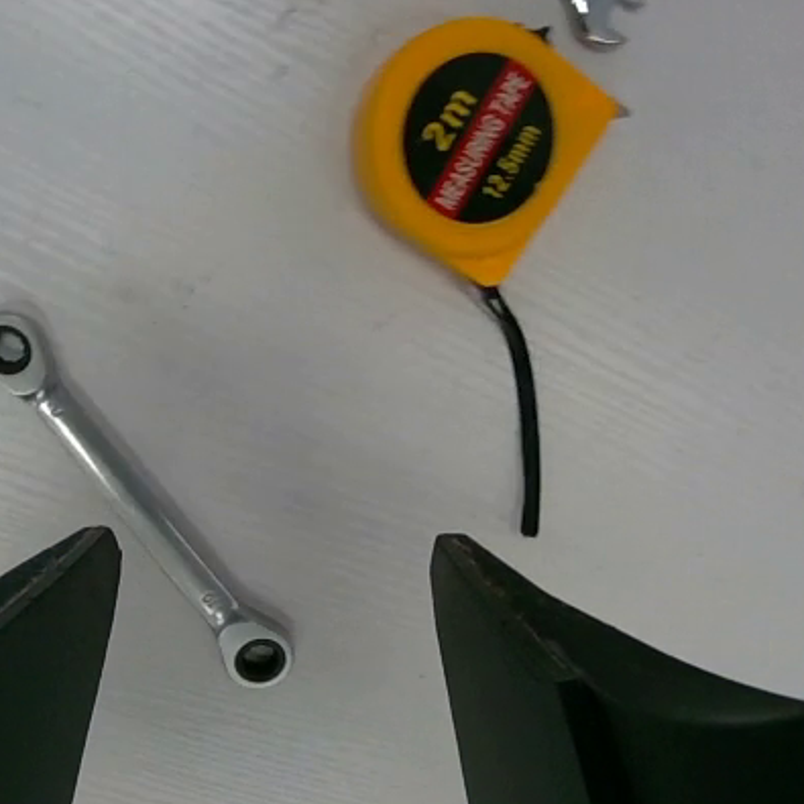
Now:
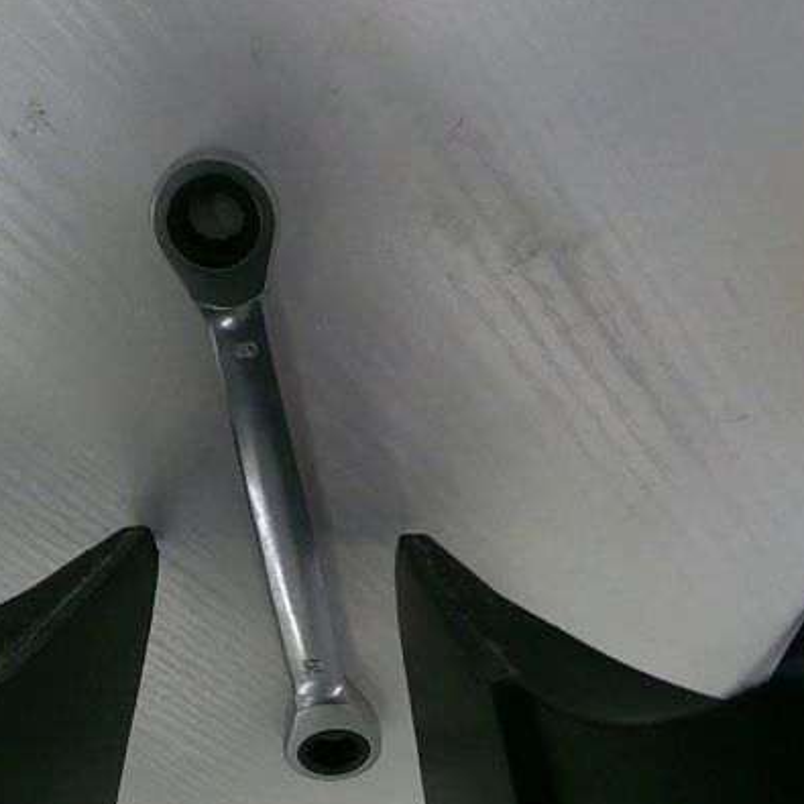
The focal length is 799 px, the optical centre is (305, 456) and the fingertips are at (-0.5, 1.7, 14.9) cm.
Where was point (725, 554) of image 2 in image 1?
[433, 416]
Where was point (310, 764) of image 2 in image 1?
[244, 673]
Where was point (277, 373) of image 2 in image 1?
[93, 418]
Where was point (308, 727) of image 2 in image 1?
[234, 643]
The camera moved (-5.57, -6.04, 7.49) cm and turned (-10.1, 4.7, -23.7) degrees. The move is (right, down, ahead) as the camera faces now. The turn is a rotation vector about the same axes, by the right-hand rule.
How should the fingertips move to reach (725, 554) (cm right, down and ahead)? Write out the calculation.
Match in image 1: (433, 416)
Lens distortion: small
Without the rotation = (433, 416) rotated by (10.1, -4.7, 23.7) degrees = (404, 320)
Disparity in x = 404 - 725 = -321 px
Pixels from centre = 404 - 305 = 99 px
Depth = (focal length * move right - pixels from centre * move ahead) / disparity = (799 * (-5.57) - 99 * 7.49) / (-321) = (-4450.43 - 741.51) / (-321) = -5191.94 / (-321) = 16.2 cm
Right of the camera = (x - centre x) * depth / focal length = (725 - 305) * 16.2 / 799 = 8.5 cm
Down from the camera = (y - centre y) * depth / focal length = (554 - 456) * 16.2 / 799 = 2.0 cm
From the fingertips = (right, down, depth) - fingertips = (8.5, 2.0, 16.2) - (-0.5, 1.7, 14.9) = (9.0, 0.3, 1.3) cm
Would the fingertips close on that exact spot? no
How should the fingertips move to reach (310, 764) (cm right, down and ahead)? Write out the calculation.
Match in image 1: (244, 673)
Lens distortion: small
Without the rotation = (244, 673) rotated by (10.1, -4.7, 23.7) degrees = (129, 478)
Disparity in y = 478 - 764 = -286 px
Pixels from centre = 478 - 456 = 22 px
Depth = (focal length * move down - pixels from centre * move ahead) / disparity = (799 * (-6.04) - 22 * 7.49) / (-286) = (-4825.96 - 164.78) / (-286) = -4990.74 / (-286) = 17.5 cm
Right of the camera = (x - centre x) * depth / focal length = (310 - 305) * 17.5 / 799 = 0.1 cm
Down from the camera = (y - centre y) * depth / focal length = (764 - 456) * 17.5 / 799 = 6.7 cm
From the fingertips = (right, down, depth) - fingertips = (0.1, 6.7, 17.5) - (-0.5, 1.7, 14.9) = (0.6, 5.0, 2.6) cm
Would the fingertips close on that exact spot? no
